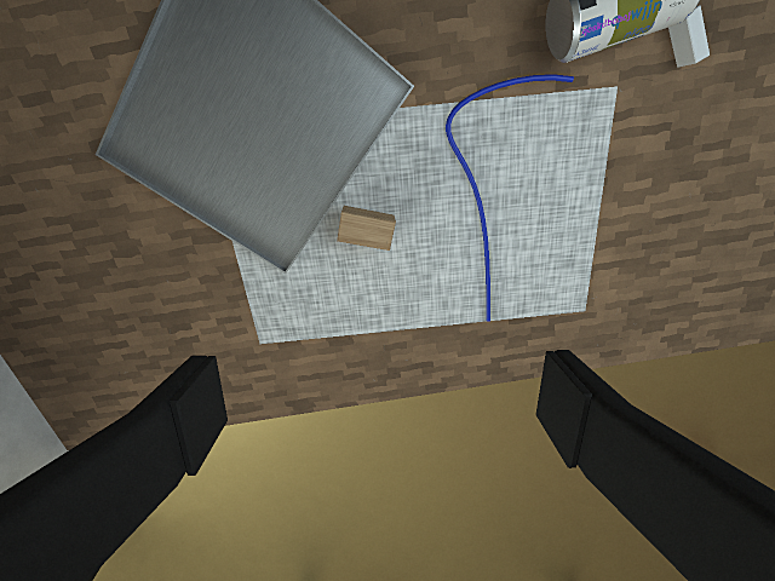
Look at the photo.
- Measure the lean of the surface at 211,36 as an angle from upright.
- approx. 90°
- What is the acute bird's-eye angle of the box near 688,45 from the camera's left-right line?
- approx. 59°
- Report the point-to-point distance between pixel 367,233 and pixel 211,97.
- approx. 23 cm
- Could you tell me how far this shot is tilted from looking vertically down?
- approx. 24°
